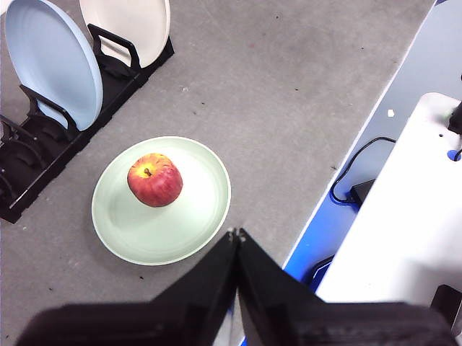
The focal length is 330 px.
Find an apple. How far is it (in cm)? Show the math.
Pixel: (155, 179)
Edge pixels: (136, 161), (175, 200)
Size in the image = sqrt((175 - 136)^2 + (200 - 161)^2) = 55 px
Real size ≈ 7.7 cm
Depth = focal length * real size / size in the image = 330 * 7.7 / 55 = 46.2 cm
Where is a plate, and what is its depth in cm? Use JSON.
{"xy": [181, 224], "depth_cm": 47.6}
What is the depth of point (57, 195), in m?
0.516
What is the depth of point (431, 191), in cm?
47.3
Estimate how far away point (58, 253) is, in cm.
47.5
